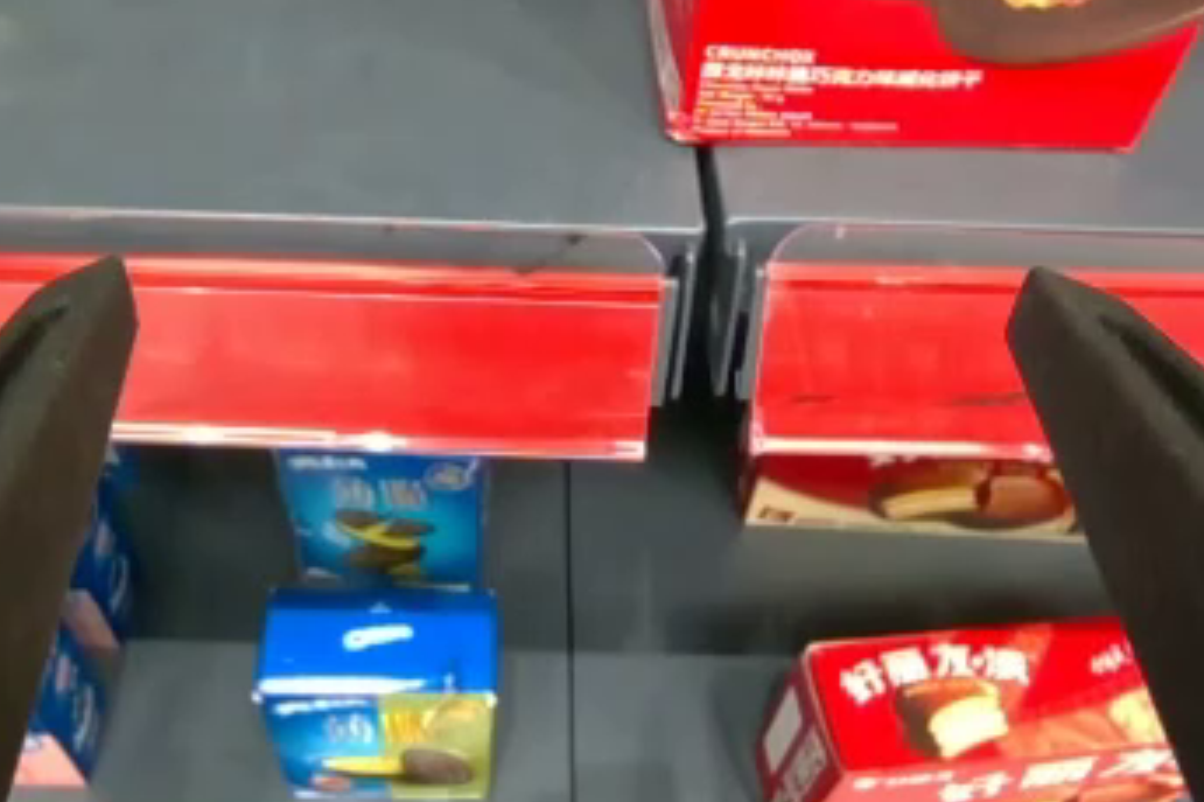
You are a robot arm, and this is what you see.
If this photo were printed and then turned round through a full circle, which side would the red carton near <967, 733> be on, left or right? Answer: right
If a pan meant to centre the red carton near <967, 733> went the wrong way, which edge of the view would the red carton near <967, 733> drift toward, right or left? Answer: right
